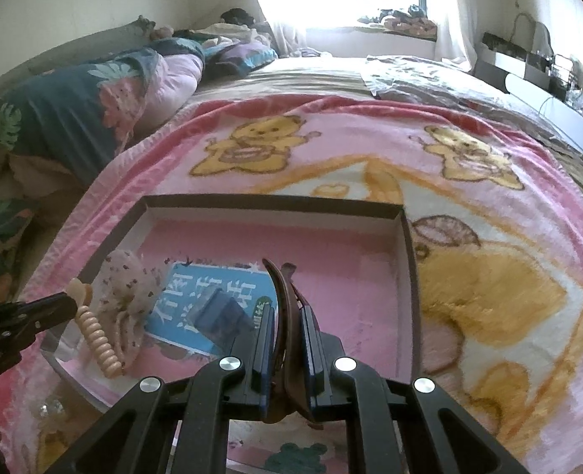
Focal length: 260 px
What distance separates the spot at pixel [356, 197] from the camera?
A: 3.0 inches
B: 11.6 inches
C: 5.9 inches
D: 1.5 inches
B
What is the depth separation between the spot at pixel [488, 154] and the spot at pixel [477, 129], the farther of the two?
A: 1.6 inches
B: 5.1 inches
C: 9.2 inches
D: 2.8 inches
D
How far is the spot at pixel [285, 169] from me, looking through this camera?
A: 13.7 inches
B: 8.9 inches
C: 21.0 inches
A
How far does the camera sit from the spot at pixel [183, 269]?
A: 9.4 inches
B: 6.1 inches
A
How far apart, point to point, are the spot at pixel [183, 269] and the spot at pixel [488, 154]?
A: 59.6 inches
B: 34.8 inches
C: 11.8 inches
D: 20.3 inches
D
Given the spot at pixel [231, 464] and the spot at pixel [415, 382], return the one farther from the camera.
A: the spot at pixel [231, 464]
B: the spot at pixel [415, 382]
A
